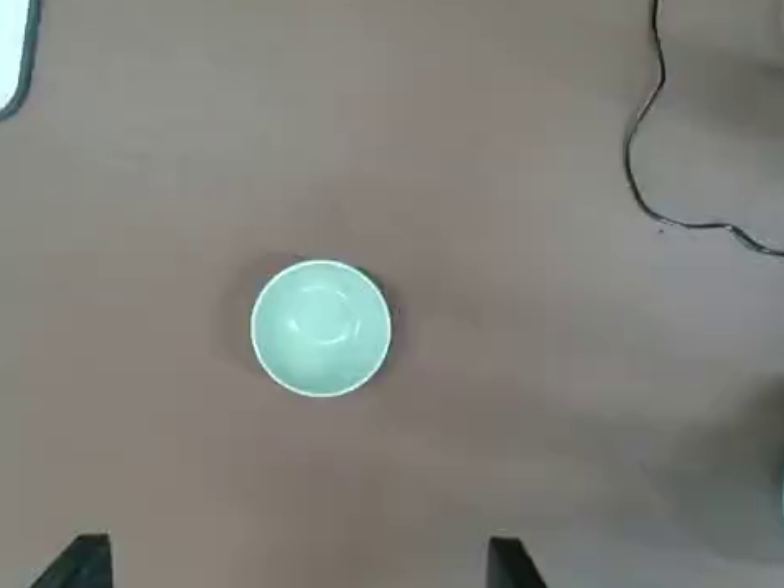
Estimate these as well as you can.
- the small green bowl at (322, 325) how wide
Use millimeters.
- 129 mm.
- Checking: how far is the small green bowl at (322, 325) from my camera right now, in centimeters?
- 60.0 cm.
